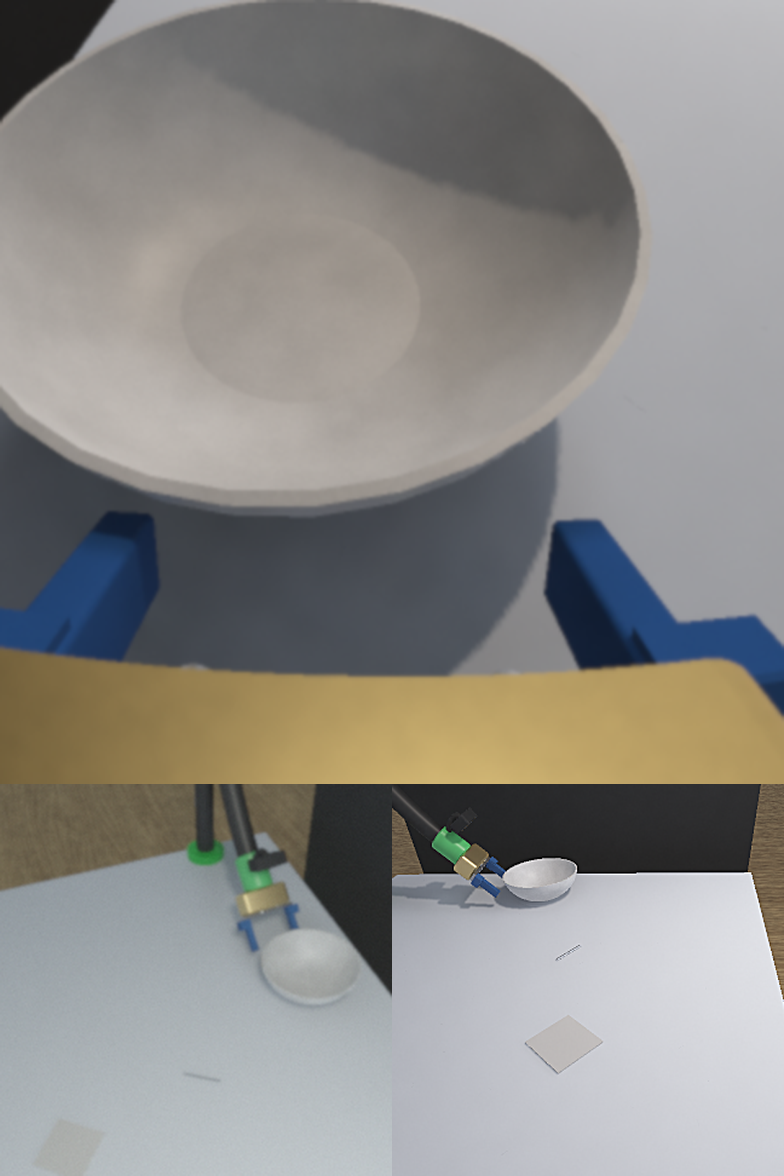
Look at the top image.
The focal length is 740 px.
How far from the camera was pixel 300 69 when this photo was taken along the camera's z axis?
0.231 meters

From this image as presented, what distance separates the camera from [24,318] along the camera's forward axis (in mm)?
174

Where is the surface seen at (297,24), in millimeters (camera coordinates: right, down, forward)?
(-30, -121, 222)

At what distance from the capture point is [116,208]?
214mm

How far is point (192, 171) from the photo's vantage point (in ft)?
0.753

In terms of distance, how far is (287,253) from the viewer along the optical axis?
0.225 meters

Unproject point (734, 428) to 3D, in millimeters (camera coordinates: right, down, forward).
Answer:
(102, 11, 205)

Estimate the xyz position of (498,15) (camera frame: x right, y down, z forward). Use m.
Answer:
(0.053, -0.179, 0.319)

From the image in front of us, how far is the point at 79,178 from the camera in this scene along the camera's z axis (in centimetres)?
20.5

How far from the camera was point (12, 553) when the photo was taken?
173mm

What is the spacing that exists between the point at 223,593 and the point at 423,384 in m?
0.077

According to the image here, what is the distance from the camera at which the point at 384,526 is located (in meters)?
0.185

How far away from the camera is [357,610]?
0.173m
